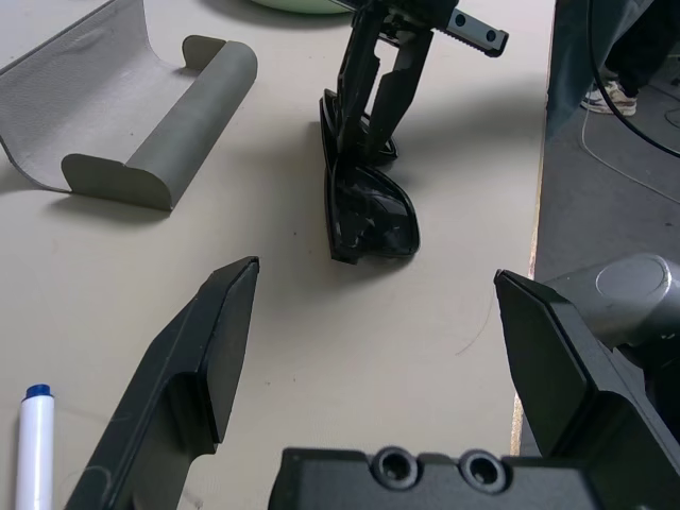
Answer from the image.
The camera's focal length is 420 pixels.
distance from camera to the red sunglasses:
Not in the image.
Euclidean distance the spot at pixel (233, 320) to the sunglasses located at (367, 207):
145 mm.
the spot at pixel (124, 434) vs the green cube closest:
Not visible.
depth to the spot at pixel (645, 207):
1447 mm.
